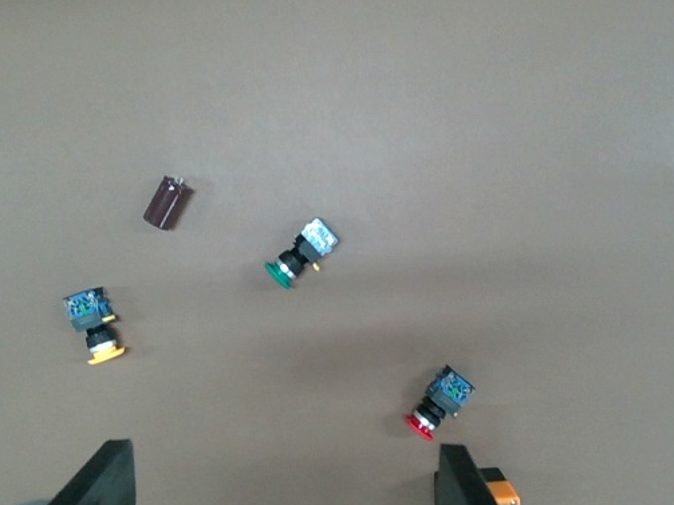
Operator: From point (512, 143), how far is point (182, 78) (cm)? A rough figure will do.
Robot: 36 cm
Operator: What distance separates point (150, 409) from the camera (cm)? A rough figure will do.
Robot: 58 cm
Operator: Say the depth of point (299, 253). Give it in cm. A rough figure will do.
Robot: 54 cm
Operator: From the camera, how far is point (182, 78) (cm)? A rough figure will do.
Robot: 55 cm
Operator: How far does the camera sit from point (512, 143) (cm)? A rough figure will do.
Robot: 56 cm
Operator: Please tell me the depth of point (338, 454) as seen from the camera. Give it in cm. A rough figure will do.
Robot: 59 cm
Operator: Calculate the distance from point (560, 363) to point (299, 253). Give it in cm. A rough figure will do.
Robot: 32 cm
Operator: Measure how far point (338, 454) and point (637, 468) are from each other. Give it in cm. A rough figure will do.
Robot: 34 cm
